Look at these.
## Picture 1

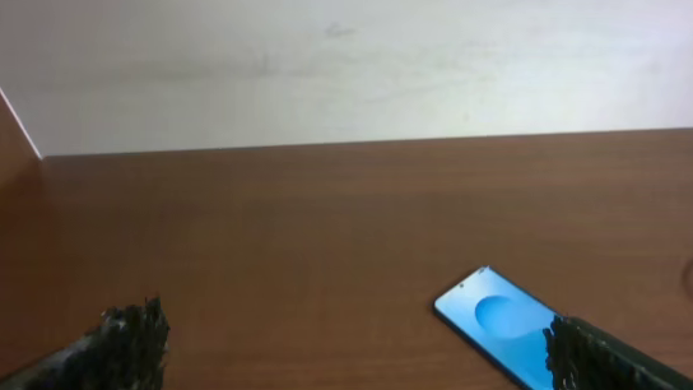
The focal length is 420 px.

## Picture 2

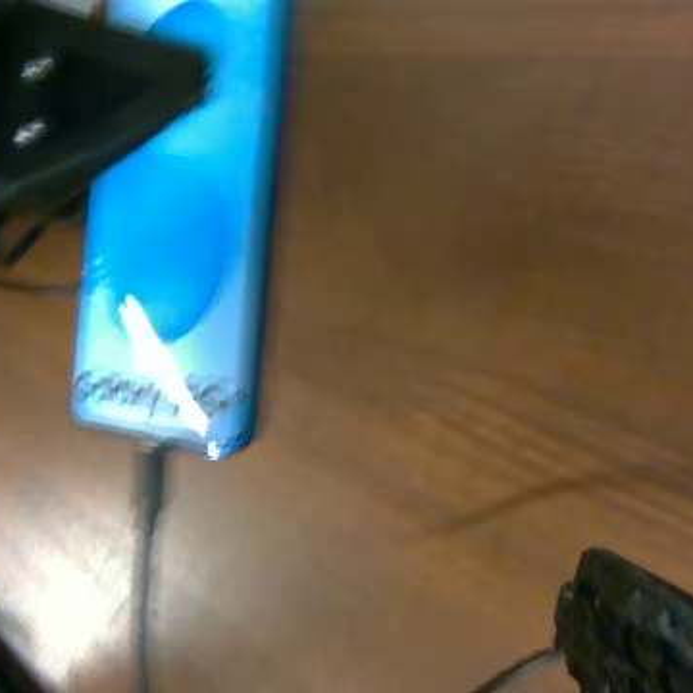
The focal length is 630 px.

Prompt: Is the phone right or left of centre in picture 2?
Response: left

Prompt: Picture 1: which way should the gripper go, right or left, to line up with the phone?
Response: right

